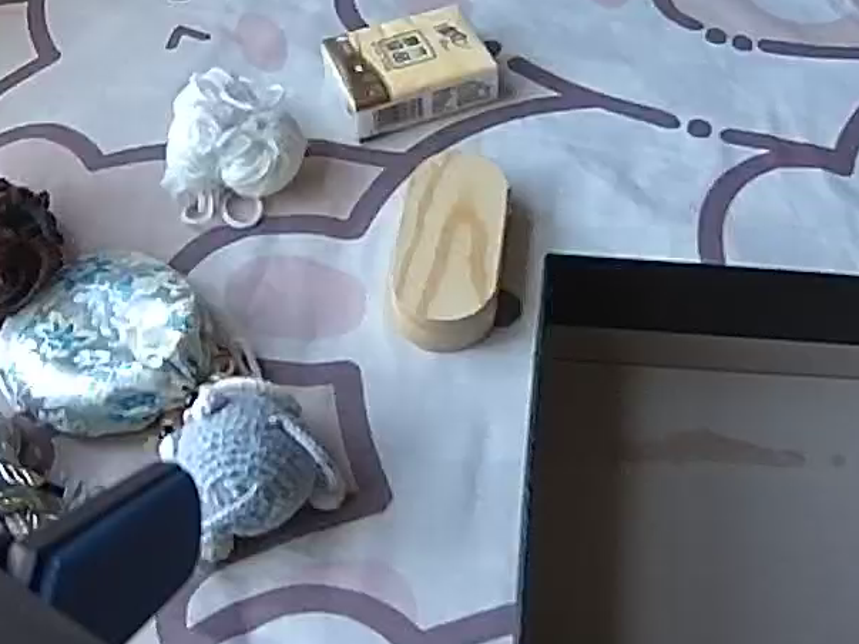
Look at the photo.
Operator: With pixel x growing to the right, is the x of the wooden block at (455, 201) minus the x of the grey-blue crochet toy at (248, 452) positive or negative?
Robot: positive
Operator: Panning a tight window horizontally from the grey-blue crochet toy toward the wooden block at (455, 201): is that a pan to the right or left?
Robot: right
